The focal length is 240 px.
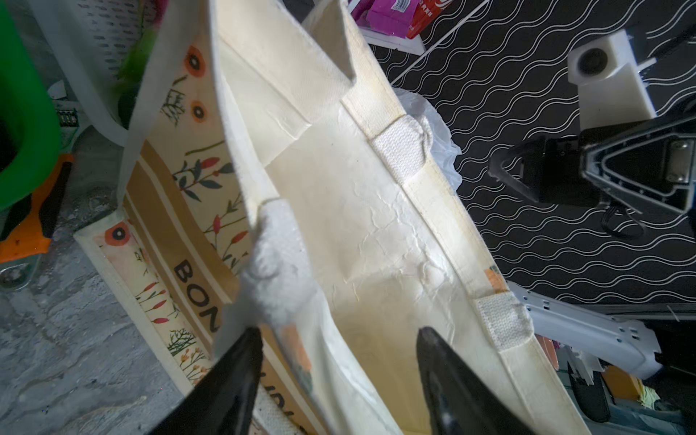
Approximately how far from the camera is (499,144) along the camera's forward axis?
61.0 centimetres

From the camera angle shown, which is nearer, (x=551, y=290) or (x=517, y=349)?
(x=517, y=349)

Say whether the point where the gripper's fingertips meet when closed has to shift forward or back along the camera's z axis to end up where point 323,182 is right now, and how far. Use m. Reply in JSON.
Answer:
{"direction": "forward", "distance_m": 0.119}

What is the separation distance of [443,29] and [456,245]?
0.598 metres

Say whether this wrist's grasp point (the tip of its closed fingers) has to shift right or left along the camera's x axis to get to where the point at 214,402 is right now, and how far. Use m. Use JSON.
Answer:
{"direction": "left", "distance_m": 0.033}

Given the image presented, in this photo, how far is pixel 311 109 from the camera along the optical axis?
0.140 m

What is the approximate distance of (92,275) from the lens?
238 mm

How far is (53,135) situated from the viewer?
180 mm

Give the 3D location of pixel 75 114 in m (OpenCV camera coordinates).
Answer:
(-0.279, -0.087, 0.254)

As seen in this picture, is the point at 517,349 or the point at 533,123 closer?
the point at 517,349

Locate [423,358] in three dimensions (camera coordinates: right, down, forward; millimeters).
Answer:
(30, 53, 88)

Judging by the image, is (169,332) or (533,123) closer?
(169,332)

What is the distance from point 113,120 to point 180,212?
0.374ft

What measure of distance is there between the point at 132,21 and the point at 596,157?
50.7 centimetres

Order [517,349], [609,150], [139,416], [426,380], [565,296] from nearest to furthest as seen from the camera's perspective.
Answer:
1. [426,380]
2. [609,150]
3. [517,349]
4. [139,416]
5. [565,296]

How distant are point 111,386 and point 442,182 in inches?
13.76

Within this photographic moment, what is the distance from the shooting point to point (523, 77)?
0.534 metres

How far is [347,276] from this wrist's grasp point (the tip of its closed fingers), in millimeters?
155

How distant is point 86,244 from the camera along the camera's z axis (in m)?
0.241

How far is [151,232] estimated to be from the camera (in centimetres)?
20.9

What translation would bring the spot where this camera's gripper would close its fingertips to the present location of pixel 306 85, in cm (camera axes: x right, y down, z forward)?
(-1.7, -10.8, 3.1)

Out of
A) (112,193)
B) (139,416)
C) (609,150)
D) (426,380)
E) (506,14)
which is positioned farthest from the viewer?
(506,14)

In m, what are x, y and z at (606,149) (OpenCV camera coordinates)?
(0.189, -0.036, 0.173)

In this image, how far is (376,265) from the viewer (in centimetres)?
23.9

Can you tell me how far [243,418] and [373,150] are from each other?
0.164 metres

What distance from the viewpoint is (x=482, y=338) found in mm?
215

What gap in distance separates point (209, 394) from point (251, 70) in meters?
0.118
